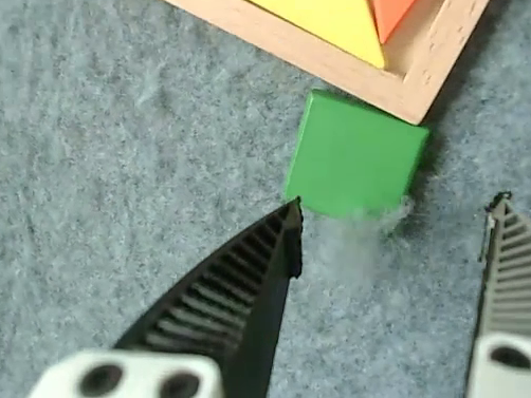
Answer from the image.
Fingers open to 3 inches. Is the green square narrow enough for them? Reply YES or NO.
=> YES.
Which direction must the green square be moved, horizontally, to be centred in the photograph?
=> Left.
